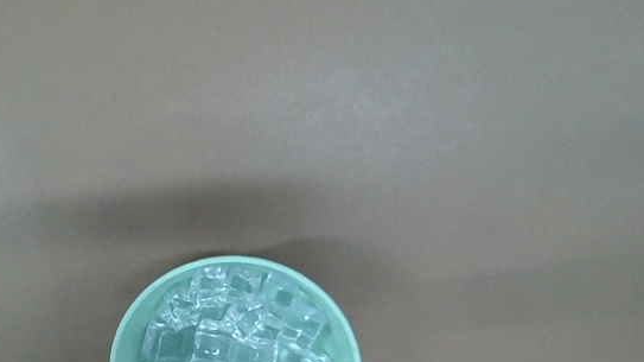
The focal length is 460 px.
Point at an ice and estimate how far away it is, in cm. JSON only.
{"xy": [179, 311], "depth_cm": 26.1}
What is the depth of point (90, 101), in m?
0.272
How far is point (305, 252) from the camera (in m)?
0.286
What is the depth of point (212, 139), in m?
0.275
